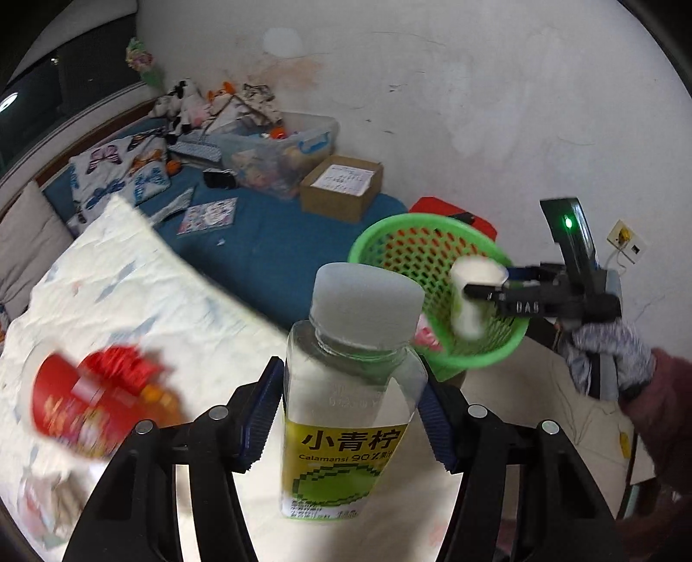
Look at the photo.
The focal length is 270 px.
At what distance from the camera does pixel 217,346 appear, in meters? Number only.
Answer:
0.229
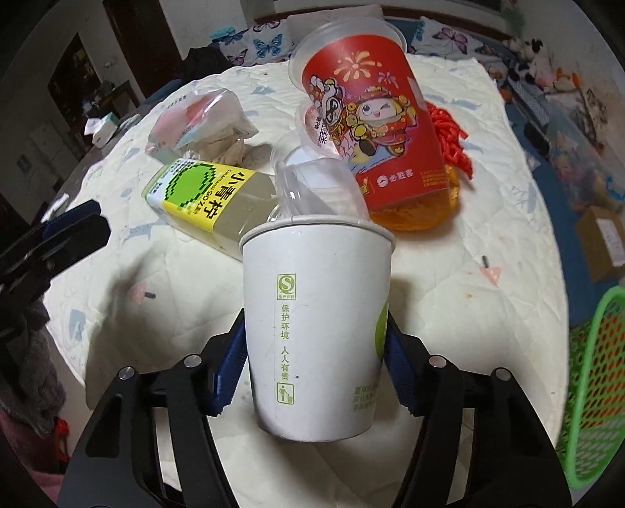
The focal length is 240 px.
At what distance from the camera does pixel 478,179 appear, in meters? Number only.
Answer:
0.174
